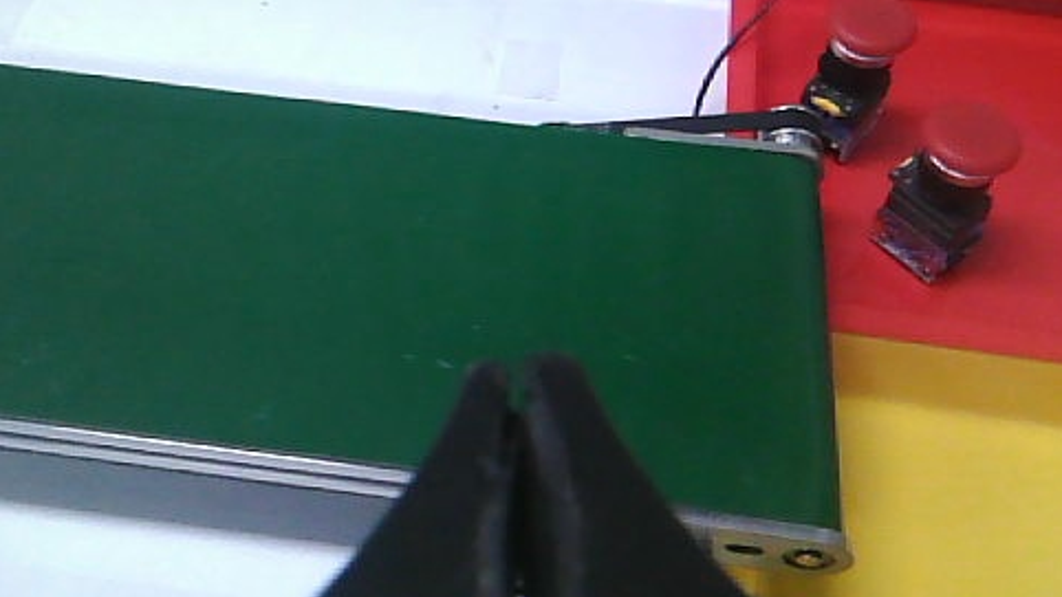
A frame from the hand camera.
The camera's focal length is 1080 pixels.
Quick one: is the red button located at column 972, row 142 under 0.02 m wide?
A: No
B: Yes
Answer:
A
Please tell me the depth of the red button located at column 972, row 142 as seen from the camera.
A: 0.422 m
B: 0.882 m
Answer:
A
